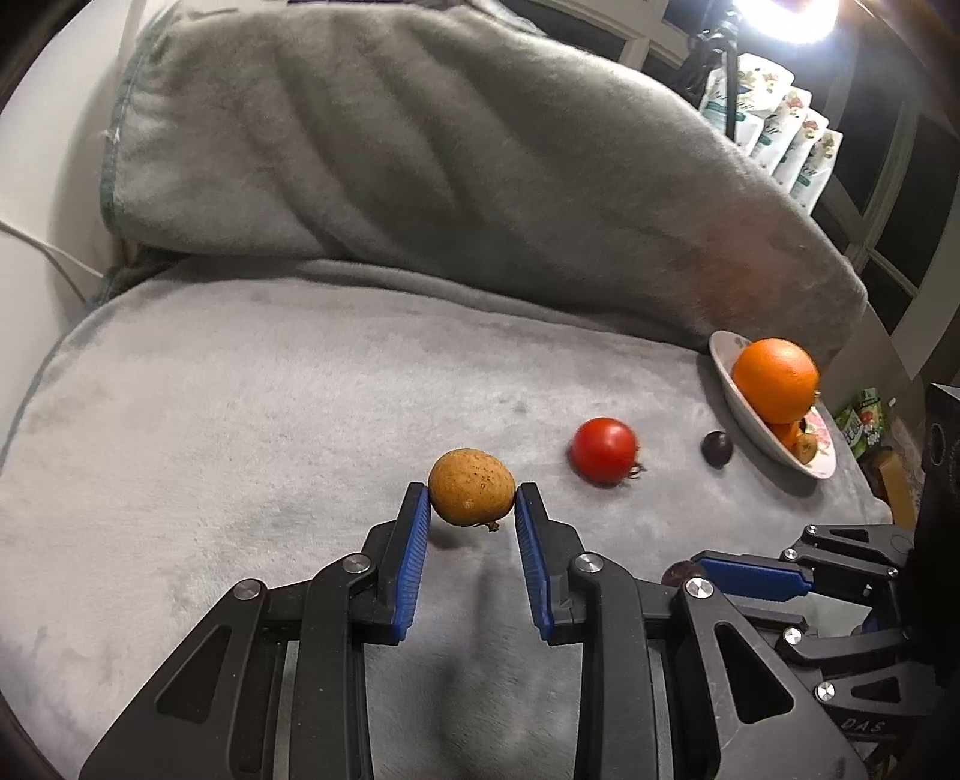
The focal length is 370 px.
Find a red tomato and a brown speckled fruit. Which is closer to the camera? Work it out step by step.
Red tomato: at (605, 445), depth ≈ 16.3 cm
Brown speckled fruit: at (471, 488), depth ≈ 11.2 cm
Comparison: 11.2 < 16.3
Answer: brown speckled fruit
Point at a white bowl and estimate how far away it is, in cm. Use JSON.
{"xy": [728, 345], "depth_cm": 29.9}
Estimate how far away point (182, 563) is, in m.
0.09
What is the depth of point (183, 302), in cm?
17.6
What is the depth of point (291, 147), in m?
0.16
